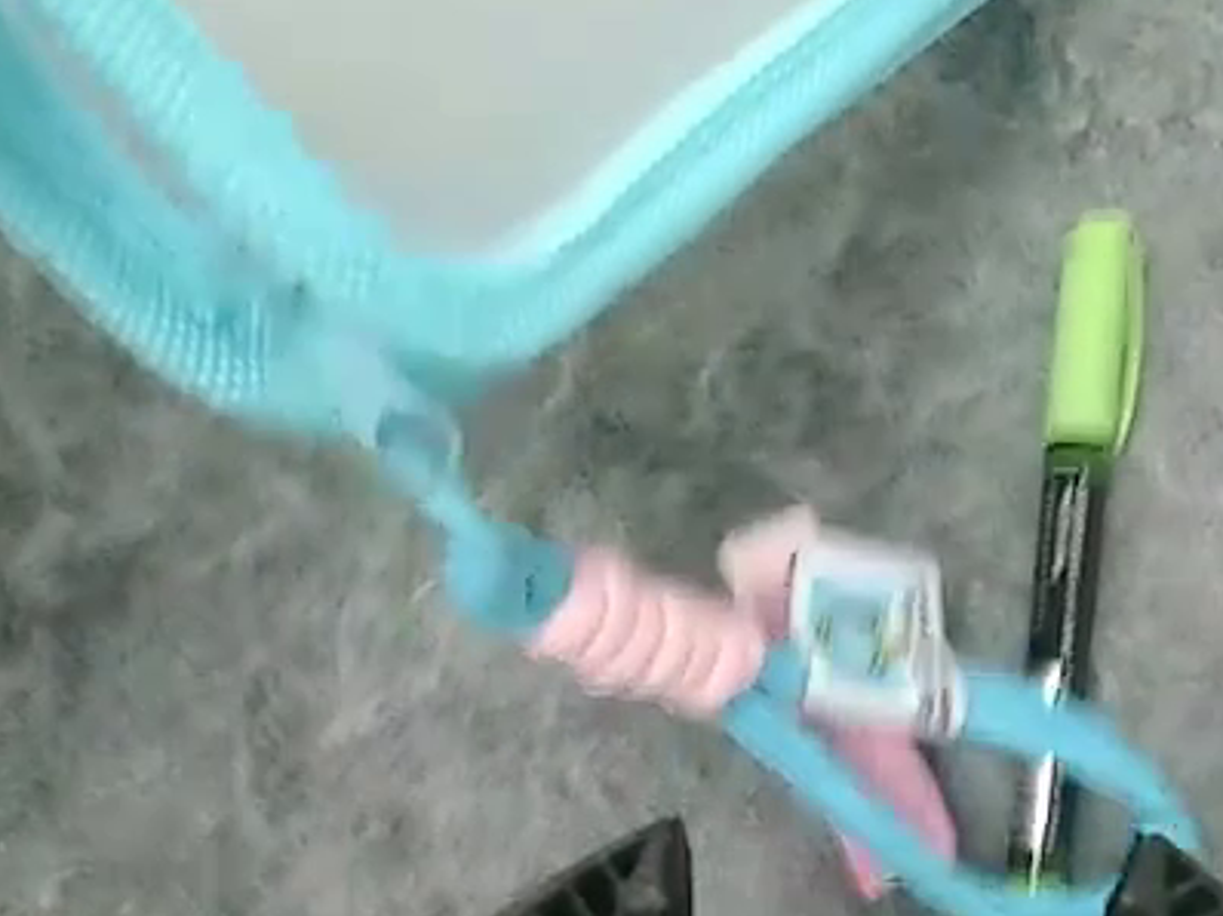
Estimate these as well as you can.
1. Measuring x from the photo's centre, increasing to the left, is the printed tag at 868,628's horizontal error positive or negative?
negative
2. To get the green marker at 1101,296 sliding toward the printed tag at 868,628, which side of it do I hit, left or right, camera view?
right
